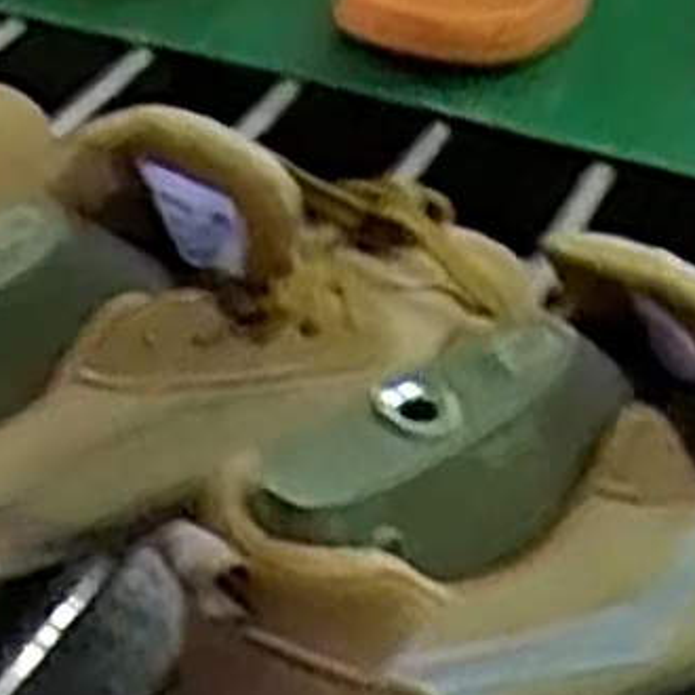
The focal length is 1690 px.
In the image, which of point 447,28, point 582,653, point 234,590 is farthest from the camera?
point 447,28

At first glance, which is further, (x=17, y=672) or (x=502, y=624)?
(x=17, y=672)

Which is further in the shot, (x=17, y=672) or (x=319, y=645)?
(x=17, y=672)

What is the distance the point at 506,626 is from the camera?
1.364ft

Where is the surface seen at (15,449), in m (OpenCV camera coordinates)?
(-0.090, 0.028, 0.451)

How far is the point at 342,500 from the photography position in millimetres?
390

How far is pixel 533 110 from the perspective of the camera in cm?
83.3

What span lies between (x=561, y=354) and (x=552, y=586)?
0.188ft

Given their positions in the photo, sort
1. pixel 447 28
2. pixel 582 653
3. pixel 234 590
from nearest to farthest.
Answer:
pixel 234 590, pixel 582 653, pixel 447 28

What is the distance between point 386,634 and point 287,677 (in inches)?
1.01

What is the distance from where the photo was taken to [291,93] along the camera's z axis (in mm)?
771

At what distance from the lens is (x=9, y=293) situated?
44.4 centimetres

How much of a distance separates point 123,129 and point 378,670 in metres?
0.164

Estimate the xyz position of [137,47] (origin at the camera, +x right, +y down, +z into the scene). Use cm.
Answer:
(-10.0, -14.3, 80.8)

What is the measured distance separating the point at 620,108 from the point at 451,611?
456 mm

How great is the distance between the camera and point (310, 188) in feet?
1.742

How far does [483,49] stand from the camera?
79.2 centimetres

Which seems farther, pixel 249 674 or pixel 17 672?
pixel 17 672

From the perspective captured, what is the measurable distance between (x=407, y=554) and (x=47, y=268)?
0.415 feet

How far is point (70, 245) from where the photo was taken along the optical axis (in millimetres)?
454

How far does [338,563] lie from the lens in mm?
387

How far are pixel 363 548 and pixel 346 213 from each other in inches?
6.93

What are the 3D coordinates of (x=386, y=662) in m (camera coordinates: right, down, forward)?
(0.009, 0.074, 0.397)
